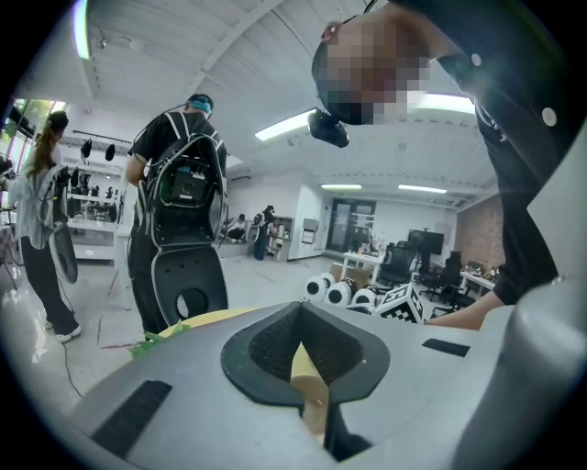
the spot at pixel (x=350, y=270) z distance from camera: 2.25 metres
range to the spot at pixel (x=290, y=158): 3.45 metres
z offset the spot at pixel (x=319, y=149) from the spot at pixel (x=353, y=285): 0.94 metres
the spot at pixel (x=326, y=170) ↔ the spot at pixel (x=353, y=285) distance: 3.30 metres
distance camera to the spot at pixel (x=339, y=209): 5.32 metres
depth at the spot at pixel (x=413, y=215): 3.92 metres
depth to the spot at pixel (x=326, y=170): 3.88 metres
